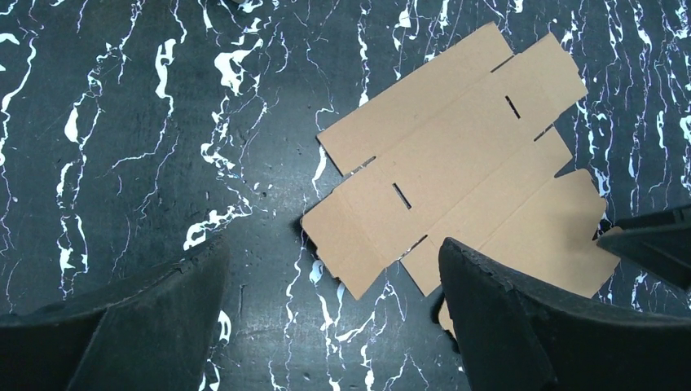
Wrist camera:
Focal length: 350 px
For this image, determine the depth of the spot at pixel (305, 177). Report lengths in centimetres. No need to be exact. Around 32 cm
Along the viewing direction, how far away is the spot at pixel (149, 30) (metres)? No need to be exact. Around 0.29 m
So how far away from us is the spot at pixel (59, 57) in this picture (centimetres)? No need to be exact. Around 27 cm
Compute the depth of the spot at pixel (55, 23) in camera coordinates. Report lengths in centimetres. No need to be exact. Around 27 cm
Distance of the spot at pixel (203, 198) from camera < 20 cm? No
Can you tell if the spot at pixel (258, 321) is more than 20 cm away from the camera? Yes
